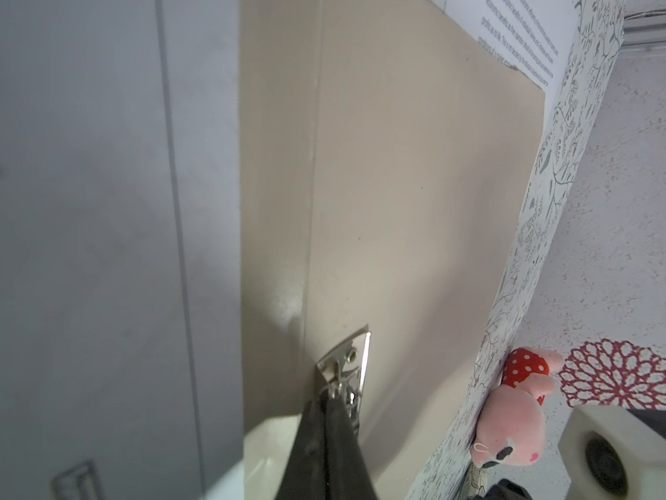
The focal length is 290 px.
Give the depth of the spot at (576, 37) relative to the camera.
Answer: 9.2 inches
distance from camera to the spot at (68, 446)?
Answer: 2.0 inches
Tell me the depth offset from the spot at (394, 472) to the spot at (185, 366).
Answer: -5.6 inches
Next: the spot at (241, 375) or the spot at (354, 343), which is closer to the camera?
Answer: the spot at (241, 375)
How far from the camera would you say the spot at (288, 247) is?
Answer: 2.9 inches
